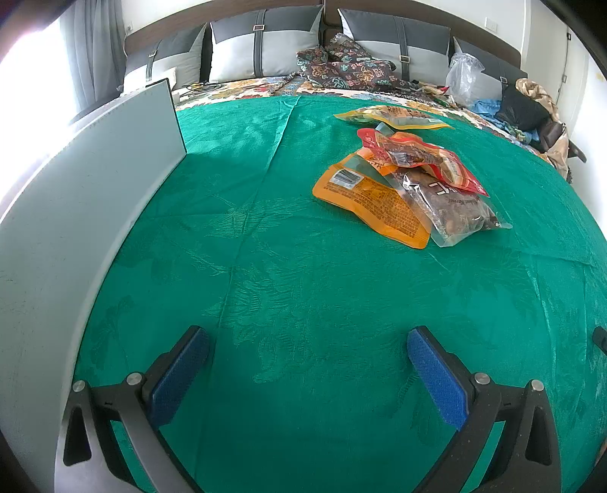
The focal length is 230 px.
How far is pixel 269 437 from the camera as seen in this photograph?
3.30 inches

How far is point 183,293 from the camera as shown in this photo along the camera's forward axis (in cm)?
12.8

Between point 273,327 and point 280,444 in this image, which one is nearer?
point 280,444

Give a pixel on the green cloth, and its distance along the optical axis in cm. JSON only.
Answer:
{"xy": [288, 288], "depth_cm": 13.1}

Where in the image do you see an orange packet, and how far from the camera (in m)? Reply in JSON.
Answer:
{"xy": [370, 201], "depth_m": 0.161}

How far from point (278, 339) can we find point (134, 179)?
19.9 centimetres

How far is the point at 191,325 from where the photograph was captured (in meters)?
0.105

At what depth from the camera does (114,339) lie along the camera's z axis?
106 millimetres

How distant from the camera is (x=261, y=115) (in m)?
0.296

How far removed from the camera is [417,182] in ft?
0.514

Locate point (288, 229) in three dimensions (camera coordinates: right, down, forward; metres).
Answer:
(-0.012, -0.021, 0.157)

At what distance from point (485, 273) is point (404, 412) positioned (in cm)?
11.5

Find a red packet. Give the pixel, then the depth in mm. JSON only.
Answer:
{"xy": [425, 159], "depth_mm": 165}

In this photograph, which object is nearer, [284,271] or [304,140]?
[284,271]

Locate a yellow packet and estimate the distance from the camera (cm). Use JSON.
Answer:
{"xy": [395, 116], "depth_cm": 22.8}

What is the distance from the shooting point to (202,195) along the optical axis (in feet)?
0.600

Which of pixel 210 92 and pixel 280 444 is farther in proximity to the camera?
pixel 210 92

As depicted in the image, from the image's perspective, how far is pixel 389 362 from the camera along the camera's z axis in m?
0.105

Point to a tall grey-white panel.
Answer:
(87,197)

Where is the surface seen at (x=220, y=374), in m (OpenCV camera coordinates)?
(-0.043, 0.057, 0.101)

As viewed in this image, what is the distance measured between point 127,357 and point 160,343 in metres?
0.028

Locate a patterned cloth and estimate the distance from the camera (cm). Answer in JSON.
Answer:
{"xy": [342, 68], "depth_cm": 65.5}

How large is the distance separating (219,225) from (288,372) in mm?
112
